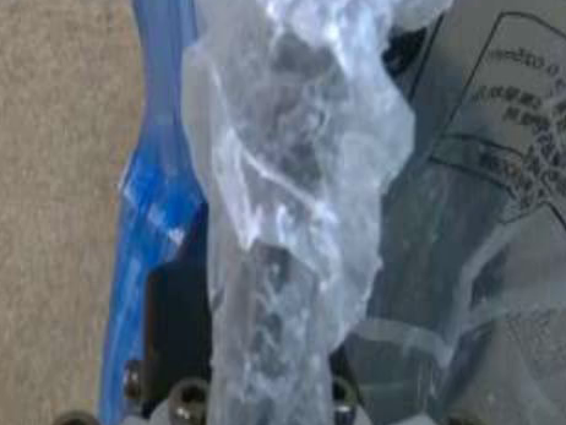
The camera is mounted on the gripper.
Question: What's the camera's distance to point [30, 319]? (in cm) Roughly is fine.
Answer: 33

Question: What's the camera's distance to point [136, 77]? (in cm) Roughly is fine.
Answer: 35

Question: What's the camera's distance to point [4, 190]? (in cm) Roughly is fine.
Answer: 33

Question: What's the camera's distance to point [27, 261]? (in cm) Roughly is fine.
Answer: 33

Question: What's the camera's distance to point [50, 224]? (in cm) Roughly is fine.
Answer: 34

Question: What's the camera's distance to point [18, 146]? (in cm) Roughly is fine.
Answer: 34

